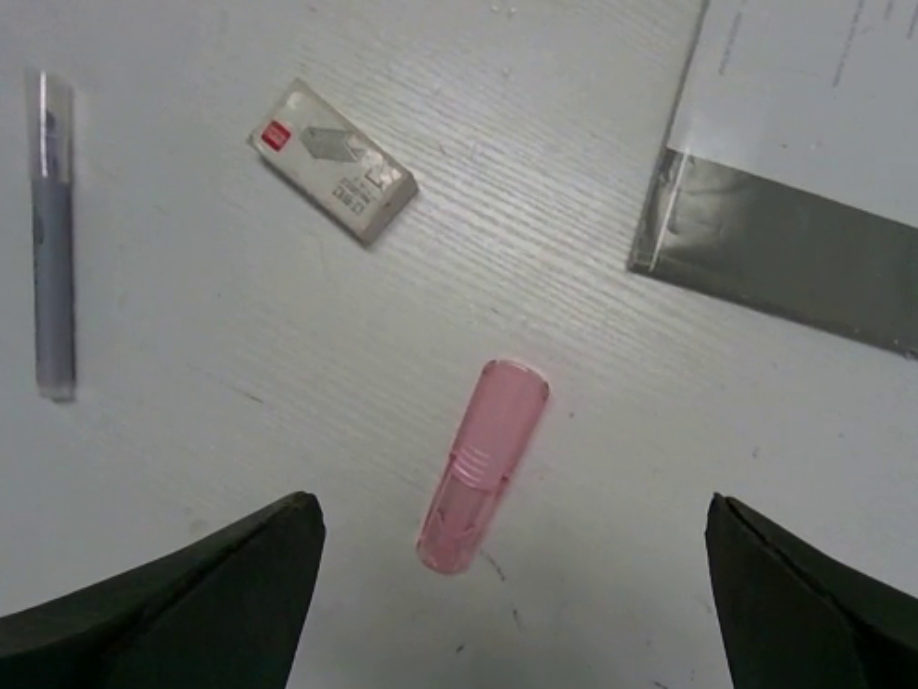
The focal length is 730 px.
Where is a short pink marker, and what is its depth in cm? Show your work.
Location: (508, 401)
Opposite edges: (440, 570), (522, 366)
Apparent size = √((522 - 440)² + (570 - 366)²) = 220 px
Actual size ≈ 8.5 cm
Depth = focal length · actual size / apparent size = 730 · 8.5 / 220 = 28.2 cm
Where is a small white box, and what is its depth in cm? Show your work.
Location: (307, 139)
Opposite edges: (272, 110), (394, 213)
Apparent size = √((394 - 272)² + (213 - 110)²) = 160 px
Actual size ≈ 5.5 cm
Depth = focal length · actual size / apparent size = 730 · 5.5 / 160 = 25.1 cm
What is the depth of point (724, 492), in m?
0.290
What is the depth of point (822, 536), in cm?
29.3
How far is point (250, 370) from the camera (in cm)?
28.0
